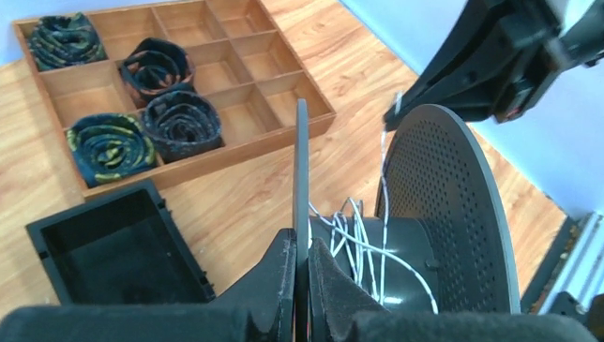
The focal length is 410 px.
The camera is separated from pixel (465,94) by 0.29 m.
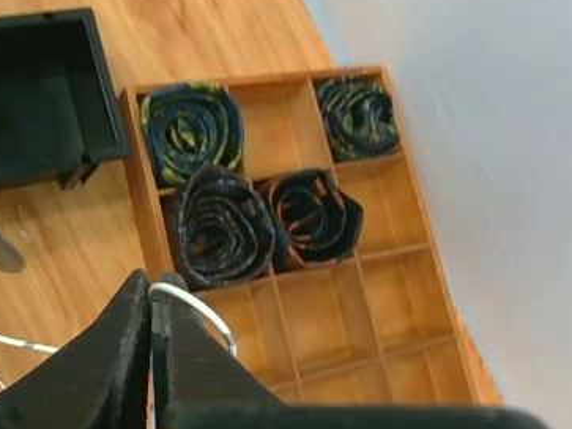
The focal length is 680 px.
The camera is separated from pixel (473,2) by 0.56 m.
